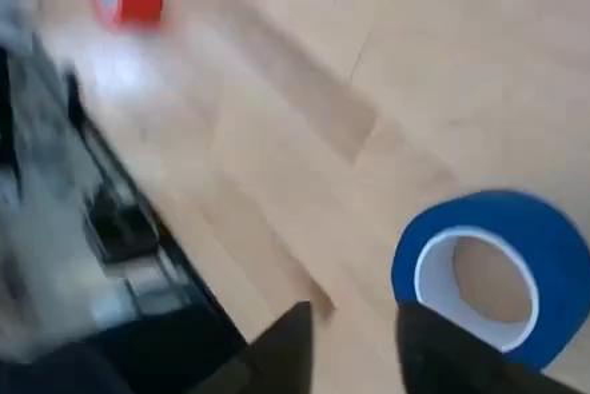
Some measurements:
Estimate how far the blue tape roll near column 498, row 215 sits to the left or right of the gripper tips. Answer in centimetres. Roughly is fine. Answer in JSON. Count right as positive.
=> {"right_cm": 5}
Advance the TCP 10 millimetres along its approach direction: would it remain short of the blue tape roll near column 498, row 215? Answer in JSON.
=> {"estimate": true}
